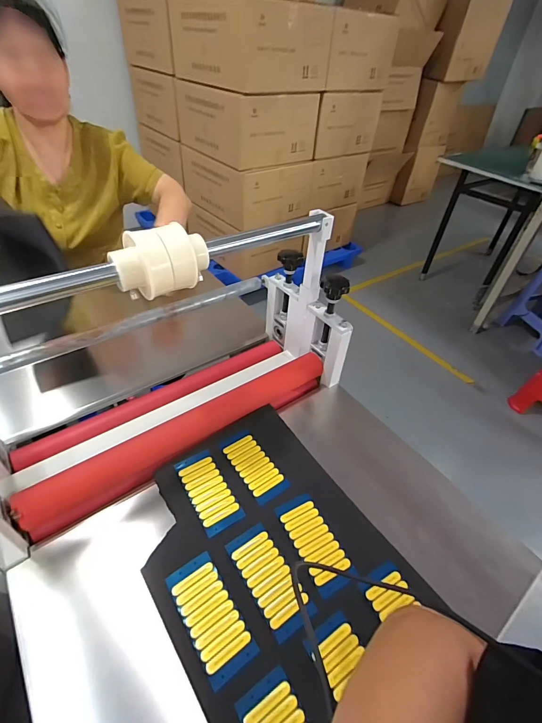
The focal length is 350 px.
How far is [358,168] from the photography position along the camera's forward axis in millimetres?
2201

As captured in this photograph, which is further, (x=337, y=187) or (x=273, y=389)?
(x=337, y=187)

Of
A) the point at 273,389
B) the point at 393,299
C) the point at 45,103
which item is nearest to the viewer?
the point at 273,389

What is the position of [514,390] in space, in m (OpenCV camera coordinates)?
(1.117, 0.131, 1.586)

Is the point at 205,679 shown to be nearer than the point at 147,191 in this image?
Yes

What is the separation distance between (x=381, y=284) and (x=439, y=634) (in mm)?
2524

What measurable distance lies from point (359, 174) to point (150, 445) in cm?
225.8

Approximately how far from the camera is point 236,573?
0.43 meters

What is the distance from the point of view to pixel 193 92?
1.71 meters

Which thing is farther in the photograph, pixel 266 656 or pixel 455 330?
pixel 455 330

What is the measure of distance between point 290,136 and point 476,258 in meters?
1.35

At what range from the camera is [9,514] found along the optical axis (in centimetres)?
43.9

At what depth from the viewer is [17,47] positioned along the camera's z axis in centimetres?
69.4

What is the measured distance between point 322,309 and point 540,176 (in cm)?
186.2

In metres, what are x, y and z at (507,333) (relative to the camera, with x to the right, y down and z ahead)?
(1.324, -0.154, 1.941)

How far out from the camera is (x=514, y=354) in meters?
1.77

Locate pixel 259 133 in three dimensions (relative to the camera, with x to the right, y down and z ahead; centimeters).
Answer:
(-5.4, -107.0, 162.3)

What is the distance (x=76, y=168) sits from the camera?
0.91 m

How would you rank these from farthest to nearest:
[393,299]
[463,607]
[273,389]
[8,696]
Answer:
[393,299], [8,696], [273,389], [463,607]

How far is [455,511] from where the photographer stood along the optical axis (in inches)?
20.25

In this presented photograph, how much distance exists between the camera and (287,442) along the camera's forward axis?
0.57 m

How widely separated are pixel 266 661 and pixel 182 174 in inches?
93.22

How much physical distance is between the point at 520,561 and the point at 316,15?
1.97 meters
